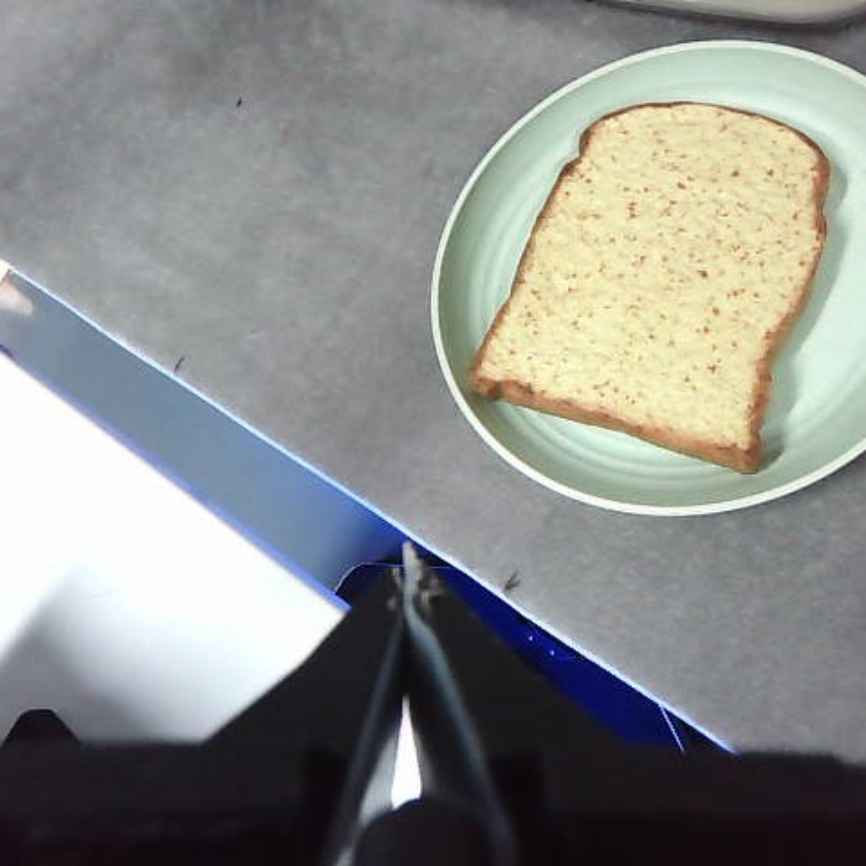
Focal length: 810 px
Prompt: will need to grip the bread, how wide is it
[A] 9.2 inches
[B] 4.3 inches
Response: [B] 4.3 inches

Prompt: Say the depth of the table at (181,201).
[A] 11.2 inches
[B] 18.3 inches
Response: [B] 18.3 inches

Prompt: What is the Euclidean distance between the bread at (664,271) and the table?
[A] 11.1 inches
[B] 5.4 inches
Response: [A] 11.1 inches

